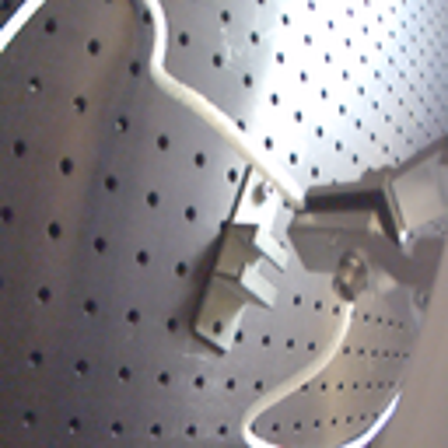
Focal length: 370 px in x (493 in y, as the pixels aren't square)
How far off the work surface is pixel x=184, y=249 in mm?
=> Its height is 0 mm.
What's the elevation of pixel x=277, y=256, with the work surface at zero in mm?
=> Its height is 28 mm.
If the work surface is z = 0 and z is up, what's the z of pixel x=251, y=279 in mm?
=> Its height is 28 mm.
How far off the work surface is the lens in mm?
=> The camera is at 183 mm.
